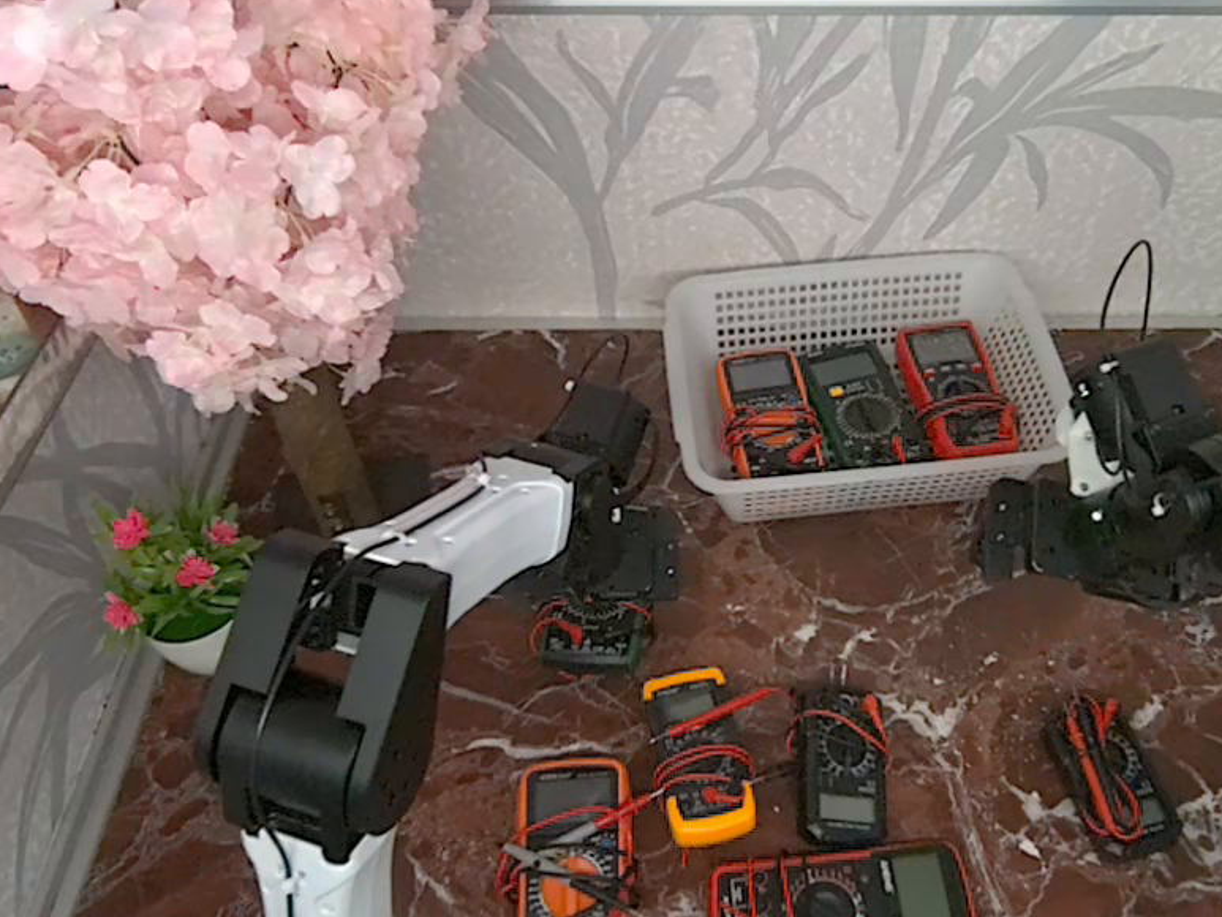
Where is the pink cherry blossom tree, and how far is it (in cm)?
(171, 49), 53.8 cm
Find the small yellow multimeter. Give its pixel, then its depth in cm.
(715, 802), 86.0 cm
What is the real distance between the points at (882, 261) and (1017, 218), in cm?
14.1
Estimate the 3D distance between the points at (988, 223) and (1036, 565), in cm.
52.3
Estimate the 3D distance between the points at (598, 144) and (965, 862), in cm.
71.1
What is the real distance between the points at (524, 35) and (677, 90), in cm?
14.4
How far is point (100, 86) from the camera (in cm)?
53.0
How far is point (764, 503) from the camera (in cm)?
102.6
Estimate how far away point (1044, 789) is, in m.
0.916
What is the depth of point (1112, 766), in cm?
88.7
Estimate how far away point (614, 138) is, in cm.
110.6
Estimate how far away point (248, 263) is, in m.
0.625
